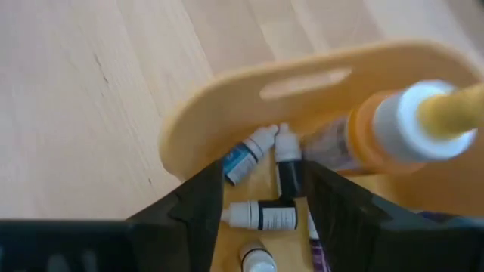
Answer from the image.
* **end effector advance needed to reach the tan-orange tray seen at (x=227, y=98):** 1.2 centimetres
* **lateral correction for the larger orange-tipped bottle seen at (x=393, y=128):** right
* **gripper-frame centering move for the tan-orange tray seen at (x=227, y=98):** left 1.7 centimetres / up 3.3 centimetres
